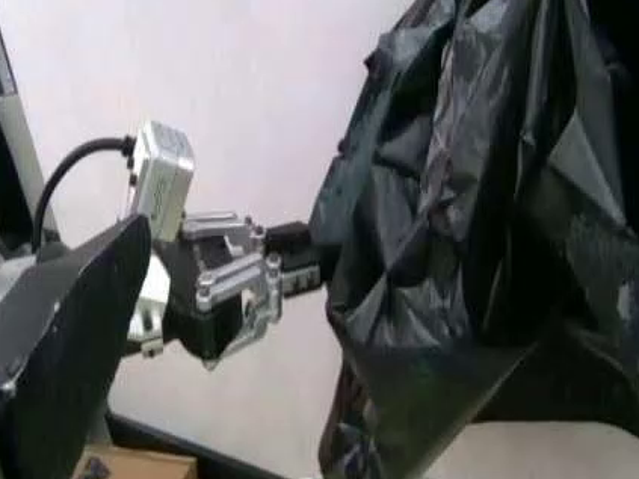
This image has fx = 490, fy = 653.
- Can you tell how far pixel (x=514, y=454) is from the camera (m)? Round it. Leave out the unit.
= 0.49
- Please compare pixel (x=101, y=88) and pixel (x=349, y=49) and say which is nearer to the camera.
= pixel (x=349, y=49)
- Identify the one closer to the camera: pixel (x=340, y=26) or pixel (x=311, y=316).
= pixel (x=340, y=26)
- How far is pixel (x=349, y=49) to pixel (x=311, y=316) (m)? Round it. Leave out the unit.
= 0.24
